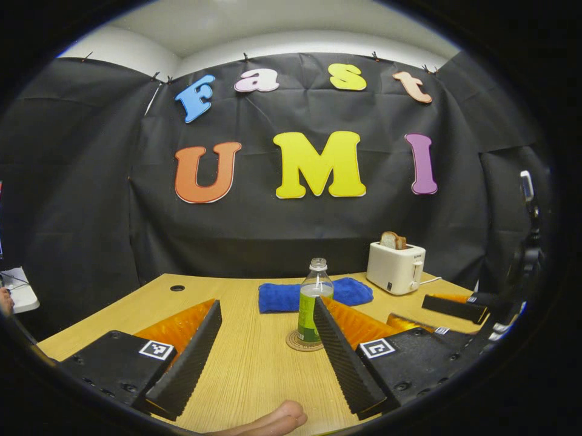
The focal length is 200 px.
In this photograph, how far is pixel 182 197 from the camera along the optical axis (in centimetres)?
67.0

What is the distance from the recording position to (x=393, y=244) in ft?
1.845

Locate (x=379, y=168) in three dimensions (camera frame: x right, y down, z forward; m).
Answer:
(0.347, -0.213, 0.665)

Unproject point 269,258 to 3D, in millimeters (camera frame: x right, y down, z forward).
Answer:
(-76, 166, 679)

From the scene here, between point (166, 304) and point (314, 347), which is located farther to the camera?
point (166, 304)

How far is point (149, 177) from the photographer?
2.151 feet

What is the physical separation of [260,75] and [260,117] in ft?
1.047

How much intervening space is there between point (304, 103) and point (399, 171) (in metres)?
0.491

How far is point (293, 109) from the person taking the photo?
0.663m

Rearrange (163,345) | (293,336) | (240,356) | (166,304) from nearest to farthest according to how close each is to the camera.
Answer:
(163,345)
(240,356)
(293,336)
(166,304)

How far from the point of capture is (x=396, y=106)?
636 millimetres

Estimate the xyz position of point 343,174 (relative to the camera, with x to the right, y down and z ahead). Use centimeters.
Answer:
(19.3, -17.7, 66.4)

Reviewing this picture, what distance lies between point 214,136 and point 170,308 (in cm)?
74.2

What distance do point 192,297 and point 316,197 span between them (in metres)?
0.556

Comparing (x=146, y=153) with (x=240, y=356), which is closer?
(x=240, y=356)

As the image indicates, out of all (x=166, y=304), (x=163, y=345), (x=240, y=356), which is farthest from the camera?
(x=166, y=304)

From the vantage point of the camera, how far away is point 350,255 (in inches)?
27.02

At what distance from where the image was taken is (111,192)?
21.00 inches

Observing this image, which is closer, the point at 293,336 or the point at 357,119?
the point at 293,336

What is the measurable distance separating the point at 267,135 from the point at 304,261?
0.557 m

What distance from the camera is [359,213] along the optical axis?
0.668m

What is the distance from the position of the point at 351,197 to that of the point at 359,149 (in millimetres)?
217

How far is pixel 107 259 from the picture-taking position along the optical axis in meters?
0.492
